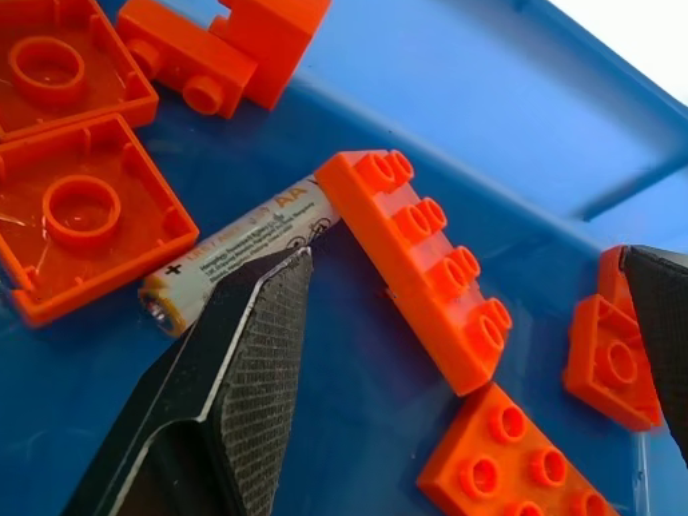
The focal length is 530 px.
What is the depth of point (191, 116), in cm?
13.1
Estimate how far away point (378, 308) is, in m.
0.137
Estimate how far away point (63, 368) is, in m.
0.097
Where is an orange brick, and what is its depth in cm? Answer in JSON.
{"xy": [461, 326], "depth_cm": 12.7}
